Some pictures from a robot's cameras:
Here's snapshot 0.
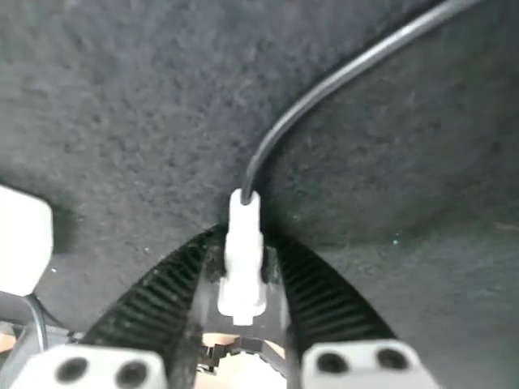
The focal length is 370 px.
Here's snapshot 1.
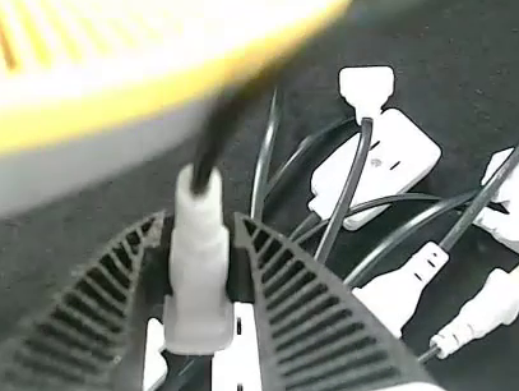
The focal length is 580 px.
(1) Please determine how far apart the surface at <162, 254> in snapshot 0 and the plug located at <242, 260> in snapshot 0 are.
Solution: 4.8 centimetres
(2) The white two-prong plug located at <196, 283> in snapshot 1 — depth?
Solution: 12.0 centimetres
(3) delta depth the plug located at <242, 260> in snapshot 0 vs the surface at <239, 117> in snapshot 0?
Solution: 2.4 centimetres
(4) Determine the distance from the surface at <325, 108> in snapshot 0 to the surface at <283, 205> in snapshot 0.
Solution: 3.7 centimetres
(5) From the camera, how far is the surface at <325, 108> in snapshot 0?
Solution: 8.1 centimetres
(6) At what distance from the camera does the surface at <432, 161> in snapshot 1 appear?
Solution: 23.9 centimetres
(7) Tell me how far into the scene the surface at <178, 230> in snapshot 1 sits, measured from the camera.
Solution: 11.6 centimetres
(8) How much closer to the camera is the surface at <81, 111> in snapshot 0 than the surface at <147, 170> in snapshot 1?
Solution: 16.2 centimetres
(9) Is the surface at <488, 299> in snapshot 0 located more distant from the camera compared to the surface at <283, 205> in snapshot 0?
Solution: Yep
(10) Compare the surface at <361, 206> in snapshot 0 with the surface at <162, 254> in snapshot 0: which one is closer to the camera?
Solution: The surface at <361, 206> in snapshot 0
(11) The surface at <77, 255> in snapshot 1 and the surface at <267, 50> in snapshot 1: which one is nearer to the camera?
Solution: The surface at <267, 50> in snapshot 1
